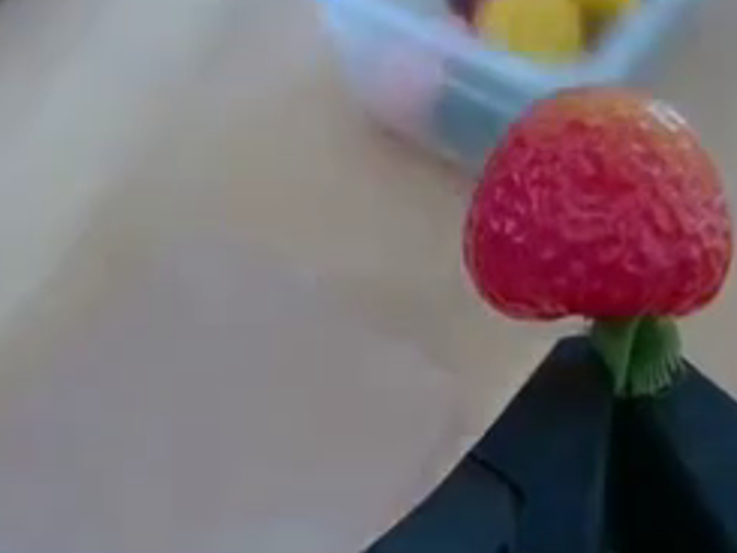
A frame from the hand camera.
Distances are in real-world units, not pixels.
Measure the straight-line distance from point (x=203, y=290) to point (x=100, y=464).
67 millimeters.
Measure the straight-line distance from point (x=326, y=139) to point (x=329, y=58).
45 millimeters.
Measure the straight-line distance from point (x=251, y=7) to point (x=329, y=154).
94 millimeters.
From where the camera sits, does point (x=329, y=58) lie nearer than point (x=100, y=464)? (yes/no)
No.
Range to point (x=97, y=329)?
339 millimeters.
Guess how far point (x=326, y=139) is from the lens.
390 millimeters.
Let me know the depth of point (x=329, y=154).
386 millimeters.
